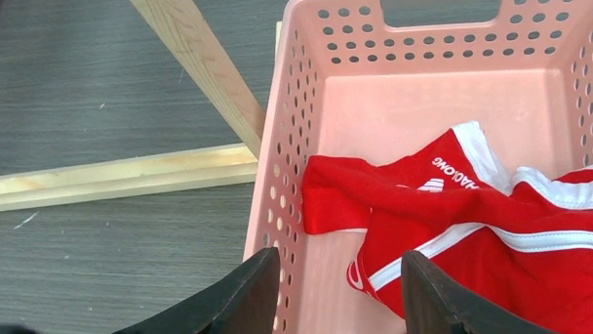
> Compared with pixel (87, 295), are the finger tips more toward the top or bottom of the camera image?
top
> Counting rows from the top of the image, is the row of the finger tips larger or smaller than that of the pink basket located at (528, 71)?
larger
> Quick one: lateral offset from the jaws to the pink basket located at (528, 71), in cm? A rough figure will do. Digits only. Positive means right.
15
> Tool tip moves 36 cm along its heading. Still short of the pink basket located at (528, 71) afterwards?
nope
